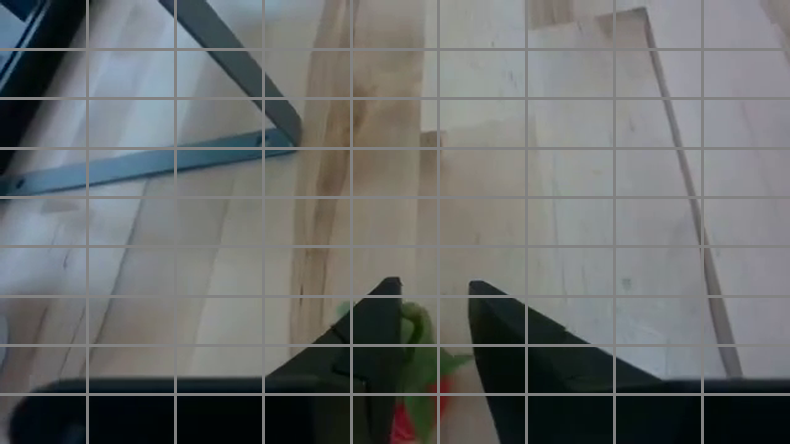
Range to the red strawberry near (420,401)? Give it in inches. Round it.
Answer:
It's 5 inches away.
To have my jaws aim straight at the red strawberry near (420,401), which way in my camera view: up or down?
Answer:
The gripper should go down.
